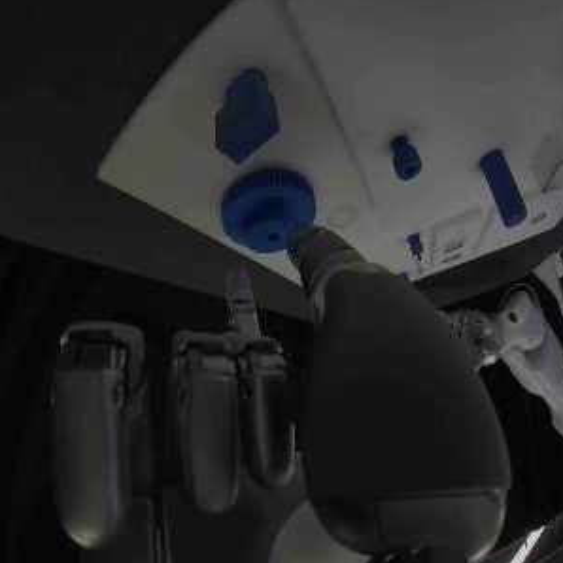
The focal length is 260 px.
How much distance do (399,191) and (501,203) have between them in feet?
0.212

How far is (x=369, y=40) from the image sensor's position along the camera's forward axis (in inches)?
2.74

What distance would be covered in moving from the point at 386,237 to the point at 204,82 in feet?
0.647

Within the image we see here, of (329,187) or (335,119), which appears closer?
(335,119)

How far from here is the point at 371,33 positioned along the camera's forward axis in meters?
0.067

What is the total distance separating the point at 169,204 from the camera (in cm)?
14.8

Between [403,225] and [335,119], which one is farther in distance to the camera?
[403,225]

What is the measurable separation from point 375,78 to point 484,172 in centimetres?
9.8

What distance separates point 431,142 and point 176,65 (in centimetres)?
12.3

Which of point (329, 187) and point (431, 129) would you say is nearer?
point (431, 129)

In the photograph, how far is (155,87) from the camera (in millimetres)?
89

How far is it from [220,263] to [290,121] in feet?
0.472

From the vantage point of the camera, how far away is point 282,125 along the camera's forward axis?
0.116 m

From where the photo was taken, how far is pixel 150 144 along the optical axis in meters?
0.108

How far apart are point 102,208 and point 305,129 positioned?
13.3cm

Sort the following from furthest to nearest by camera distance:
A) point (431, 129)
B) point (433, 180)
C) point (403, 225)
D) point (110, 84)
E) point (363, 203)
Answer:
point (403, 225) > point (363, 203) > point (433, 180) > point (431, 129) > point (110, 84)

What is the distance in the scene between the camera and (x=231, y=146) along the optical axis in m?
0.087

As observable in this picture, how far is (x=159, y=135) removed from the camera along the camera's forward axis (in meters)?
0.105

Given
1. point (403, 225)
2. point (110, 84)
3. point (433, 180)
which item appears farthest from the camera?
point (403, 225)

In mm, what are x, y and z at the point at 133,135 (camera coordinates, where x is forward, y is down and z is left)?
(101, -56, 69)

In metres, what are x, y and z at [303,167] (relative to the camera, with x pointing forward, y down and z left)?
(0.142, -0.053, -0.012)

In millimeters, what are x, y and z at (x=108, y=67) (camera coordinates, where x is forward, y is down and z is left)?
(77, -72, 71)

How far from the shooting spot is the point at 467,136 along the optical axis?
107mm
